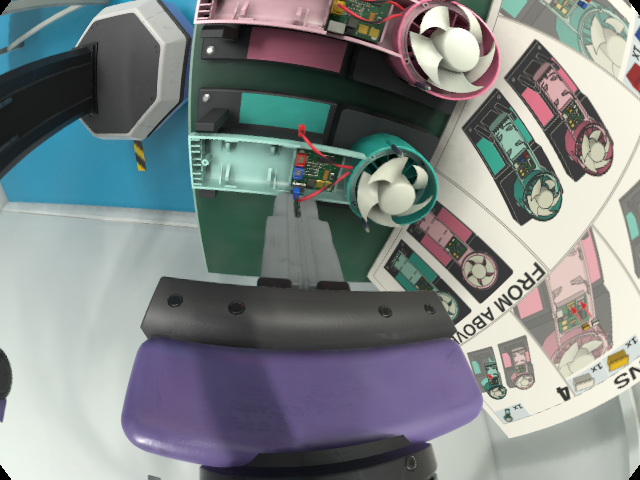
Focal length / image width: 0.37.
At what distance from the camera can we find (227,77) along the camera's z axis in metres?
0.125

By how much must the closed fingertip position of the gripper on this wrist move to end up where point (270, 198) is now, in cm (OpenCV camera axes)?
(-2.6, -1.9, 5.0)

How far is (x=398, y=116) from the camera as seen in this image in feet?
0.517

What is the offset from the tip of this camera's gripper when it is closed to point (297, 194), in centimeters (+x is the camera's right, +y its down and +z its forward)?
(0.4, -1.0, -1.2)

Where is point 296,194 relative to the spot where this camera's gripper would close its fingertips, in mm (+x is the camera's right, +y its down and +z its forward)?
(3, -10, -12)

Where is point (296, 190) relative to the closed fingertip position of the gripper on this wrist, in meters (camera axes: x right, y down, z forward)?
(0.003, -0.013, -0.011)

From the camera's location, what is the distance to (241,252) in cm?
24.6

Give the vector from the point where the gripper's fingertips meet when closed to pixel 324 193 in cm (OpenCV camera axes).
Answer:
(2.1, -1.4, 0.5)

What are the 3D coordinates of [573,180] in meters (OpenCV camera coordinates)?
(0.171, -0.040, 0.088)

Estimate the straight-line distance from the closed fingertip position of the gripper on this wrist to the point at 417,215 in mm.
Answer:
89

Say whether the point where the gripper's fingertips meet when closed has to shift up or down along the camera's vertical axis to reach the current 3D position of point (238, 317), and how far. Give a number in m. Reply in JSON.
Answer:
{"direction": "down", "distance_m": 0.037}

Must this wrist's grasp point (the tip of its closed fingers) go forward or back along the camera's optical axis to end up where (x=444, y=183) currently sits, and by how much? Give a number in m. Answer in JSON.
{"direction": "forward", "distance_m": 0.026}

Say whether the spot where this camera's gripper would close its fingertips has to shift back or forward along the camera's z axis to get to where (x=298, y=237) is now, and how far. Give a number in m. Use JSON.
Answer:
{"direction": "back", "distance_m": 0.043}

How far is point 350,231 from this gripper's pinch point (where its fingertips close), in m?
0.102

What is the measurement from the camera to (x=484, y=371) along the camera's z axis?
17.7cm

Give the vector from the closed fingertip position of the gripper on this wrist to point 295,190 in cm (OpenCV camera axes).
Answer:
(0.3, -1.3, -1.1)

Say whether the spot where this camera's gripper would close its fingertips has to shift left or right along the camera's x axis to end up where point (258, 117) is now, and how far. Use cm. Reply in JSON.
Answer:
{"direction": "left", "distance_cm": 2.4}
